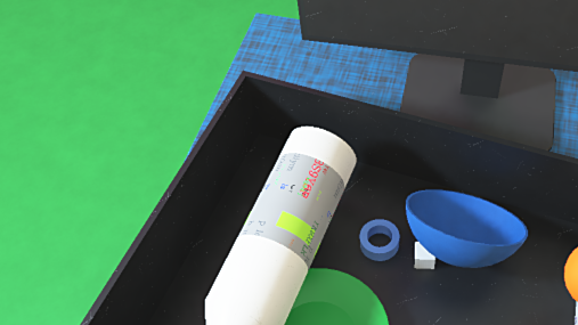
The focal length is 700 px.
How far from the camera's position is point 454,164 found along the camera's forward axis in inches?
34.78

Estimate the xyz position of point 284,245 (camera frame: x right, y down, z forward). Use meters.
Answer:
(-0.004, 0.090, 0.766)

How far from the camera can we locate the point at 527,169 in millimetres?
831

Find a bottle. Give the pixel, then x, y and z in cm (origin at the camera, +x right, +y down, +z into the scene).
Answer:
(274, 251), at (-1.5, 9.6, 76.1)

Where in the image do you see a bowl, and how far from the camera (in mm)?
(463, 224), 873 mm

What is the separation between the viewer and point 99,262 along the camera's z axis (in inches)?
68.61

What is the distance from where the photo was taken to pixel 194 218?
896 mm

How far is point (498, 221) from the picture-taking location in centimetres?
85.4

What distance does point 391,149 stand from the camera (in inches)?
36.02

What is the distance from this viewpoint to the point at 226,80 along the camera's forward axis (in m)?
1.091

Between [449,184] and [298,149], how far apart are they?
0.737 ft

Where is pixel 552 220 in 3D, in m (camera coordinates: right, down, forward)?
(0.339, 0.075, 0.877)

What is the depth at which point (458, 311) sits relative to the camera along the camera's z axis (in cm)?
81.8
